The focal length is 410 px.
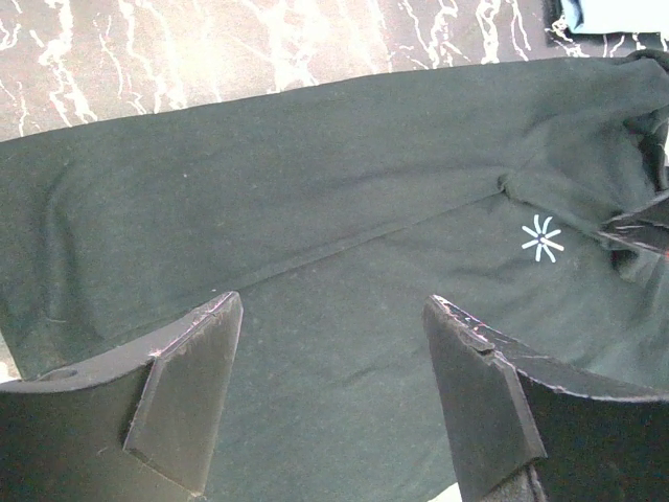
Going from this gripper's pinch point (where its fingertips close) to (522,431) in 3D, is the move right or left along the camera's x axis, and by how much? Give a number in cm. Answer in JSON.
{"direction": "right", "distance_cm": 3.6}

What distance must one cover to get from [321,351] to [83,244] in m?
0.193

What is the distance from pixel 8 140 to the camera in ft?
0.875

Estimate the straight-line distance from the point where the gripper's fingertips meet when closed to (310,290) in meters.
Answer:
0.187

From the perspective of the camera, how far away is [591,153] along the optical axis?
0.454m

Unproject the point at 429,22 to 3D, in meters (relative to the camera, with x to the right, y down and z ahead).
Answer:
(0.089, -0.223, 0.388)

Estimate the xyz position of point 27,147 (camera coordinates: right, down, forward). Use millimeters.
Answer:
(-207, -72, 270)

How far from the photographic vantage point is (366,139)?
35.7 cm

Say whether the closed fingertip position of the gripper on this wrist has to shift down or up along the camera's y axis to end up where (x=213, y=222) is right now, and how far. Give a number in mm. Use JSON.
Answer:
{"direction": "up", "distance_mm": 44}

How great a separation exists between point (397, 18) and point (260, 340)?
12.39 inches

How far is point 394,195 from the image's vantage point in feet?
1.198

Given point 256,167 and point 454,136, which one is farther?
point 454,136

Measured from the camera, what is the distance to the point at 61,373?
7.6cm

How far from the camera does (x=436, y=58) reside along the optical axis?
0.389 m

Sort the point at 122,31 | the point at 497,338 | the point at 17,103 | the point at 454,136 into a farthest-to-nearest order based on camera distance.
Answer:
1. the point at 454,136
2. the point at 122,31
3. the point at 17,103
4. the point at 497,338

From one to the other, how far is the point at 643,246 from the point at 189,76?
0.429 meters

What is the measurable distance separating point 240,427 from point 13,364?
15.8cm

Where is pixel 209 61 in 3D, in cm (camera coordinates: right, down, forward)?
(-9.8, -15.1, 31.5)

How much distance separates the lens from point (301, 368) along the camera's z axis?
1.082 ft

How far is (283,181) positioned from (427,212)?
13.5 cm

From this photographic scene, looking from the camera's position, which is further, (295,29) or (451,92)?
(451,92)

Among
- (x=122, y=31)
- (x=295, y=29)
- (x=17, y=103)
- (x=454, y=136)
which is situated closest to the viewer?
(x=17, y=103)

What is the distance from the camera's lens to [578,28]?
448mm

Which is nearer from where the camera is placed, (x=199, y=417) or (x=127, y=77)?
(x=199, y=417)

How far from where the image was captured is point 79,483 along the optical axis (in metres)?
0.063

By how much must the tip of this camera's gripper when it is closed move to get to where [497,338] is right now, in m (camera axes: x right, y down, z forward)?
(0.042, 0.002, -0.047)

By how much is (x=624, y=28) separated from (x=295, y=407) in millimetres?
547
